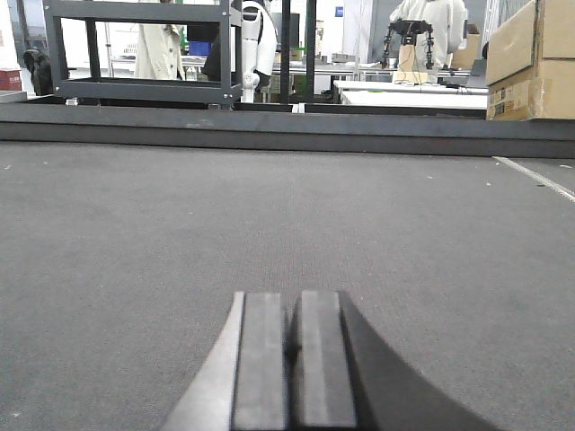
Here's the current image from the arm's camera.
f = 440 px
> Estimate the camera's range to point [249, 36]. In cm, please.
Its depth is about 219.5 centimeters.
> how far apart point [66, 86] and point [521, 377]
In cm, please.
The distance is about 176.0 centimeters.
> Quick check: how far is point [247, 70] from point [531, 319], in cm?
It comes to 205.2 centimeters.
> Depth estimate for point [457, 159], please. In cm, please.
95.3 centimeters or so.
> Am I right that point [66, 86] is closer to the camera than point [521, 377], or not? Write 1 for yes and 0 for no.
0
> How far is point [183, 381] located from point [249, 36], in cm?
I'd say 210.6 centimeters.
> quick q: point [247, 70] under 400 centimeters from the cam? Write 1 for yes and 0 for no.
1
